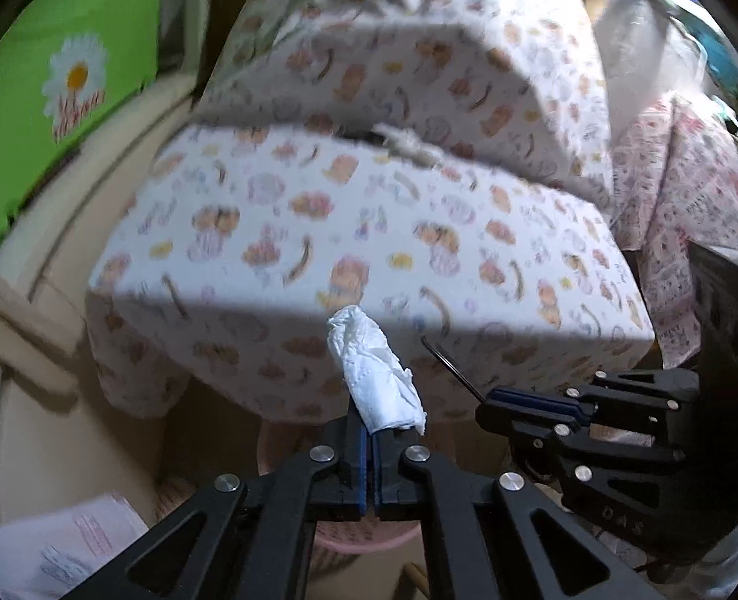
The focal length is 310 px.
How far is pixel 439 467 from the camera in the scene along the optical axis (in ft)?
0.229

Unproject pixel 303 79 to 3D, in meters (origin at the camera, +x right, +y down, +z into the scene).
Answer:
(-0.063, -0.219, 0.238)

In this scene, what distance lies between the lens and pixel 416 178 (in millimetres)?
274

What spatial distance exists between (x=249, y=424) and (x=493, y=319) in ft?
1.570

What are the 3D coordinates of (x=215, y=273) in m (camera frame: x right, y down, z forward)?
(-0.096, -0.018, 0.173)

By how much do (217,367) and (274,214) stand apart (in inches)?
5.16

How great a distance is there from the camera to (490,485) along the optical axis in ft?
0.213

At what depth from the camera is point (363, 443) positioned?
0.085 metres

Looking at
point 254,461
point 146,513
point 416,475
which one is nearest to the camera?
point 416,475

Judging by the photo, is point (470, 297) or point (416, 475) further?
point (470, 297)

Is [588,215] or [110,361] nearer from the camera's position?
[110,361]

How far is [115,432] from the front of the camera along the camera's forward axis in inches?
10.29

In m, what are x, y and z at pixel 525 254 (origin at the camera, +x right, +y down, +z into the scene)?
(0.143, -0.043, 0.252)

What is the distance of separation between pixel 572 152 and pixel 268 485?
18.42 inches

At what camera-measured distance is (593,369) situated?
11.14 inches

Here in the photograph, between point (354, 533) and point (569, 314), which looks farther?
point (354, 533)

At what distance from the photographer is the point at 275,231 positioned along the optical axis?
0.201m

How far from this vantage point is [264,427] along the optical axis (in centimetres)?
31.6

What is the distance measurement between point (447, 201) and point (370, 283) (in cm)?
13.0

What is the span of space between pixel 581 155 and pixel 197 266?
1.597 ft

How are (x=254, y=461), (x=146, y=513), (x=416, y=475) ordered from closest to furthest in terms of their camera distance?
(x=416, y=475), (x=146, y=513), (x=254, y=461)

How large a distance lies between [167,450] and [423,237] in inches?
21.89

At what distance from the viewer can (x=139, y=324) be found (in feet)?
0.555
